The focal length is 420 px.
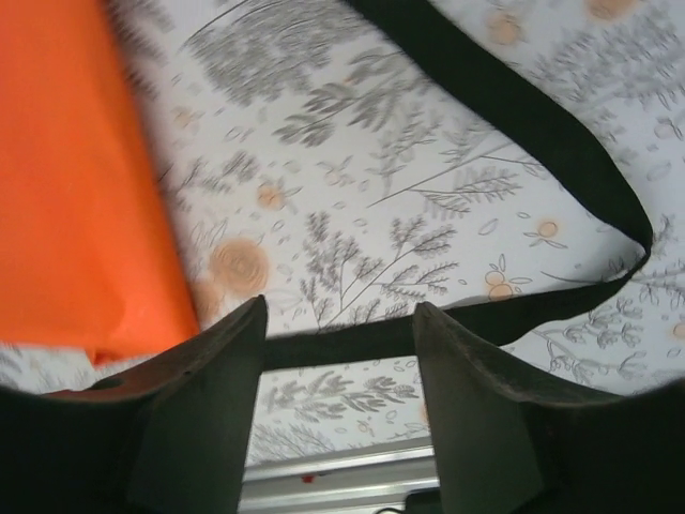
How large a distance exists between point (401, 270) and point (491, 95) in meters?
0.102

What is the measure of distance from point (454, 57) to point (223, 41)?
12.0 cm

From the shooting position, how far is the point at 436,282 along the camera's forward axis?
240mm

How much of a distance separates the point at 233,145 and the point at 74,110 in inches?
3.20

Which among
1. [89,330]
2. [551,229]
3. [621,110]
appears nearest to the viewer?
[621,110]

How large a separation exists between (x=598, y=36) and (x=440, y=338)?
0.543 feet

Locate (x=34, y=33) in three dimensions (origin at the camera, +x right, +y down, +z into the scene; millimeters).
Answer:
(-153, -109, 206)

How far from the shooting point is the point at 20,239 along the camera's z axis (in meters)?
0.250

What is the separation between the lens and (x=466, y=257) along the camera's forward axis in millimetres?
231

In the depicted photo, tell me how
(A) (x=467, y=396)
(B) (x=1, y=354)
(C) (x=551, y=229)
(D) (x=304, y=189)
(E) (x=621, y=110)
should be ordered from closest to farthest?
1. (A) (x=467, y=396)
2. (E) (x=621, y=110)
3. (C) (x=551, y=229)
4. (D) (x=304, y=189)
5. (B) (x=1, y=354)

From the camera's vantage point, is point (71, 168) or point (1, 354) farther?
point (1, 354)

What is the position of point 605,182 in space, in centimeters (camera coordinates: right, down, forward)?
(12.5, -3.5, 20.1)

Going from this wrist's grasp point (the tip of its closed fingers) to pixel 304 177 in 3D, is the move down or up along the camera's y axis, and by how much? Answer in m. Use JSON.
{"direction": "up", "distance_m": 0.063}

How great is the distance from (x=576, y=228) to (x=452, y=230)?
0.062 m

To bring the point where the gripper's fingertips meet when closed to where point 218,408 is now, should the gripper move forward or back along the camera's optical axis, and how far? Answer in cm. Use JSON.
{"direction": "back", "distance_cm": 5.5}

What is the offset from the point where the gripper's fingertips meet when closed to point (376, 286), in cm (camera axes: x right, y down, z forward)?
(2.0, -0.1, 9.9)

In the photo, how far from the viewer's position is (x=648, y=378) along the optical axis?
231 mm

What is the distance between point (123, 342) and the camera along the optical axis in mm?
262

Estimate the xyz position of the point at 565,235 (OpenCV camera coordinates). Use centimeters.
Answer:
(11.4, -1.0, 21.5)

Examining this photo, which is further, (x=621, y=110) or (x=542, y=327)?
(x=542, y=327)

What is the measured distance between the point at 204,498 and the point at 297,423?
0.732ft

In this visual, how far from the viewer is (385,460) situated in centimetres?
29.1

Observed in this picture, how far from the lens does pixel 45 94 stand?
216mm

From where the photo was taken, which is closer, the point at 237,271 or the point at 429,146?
the point at 429,146

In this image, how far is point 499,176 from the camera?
213 mm

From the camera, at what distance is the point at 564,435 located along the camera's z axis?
0.049 metres

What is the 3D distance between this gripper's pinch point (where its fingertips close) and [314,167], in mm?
109
